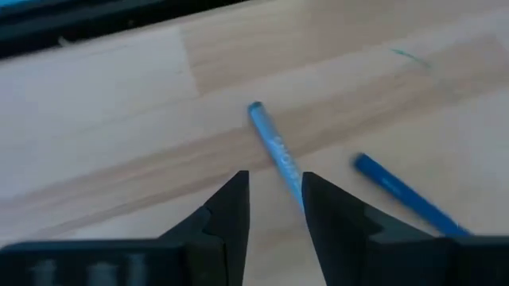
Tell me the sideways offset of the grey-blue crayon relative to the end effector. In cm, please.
Right: 0.7 centimeters

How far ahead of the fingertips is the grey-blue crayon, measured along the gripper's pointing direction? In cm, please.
1.5 centimeters

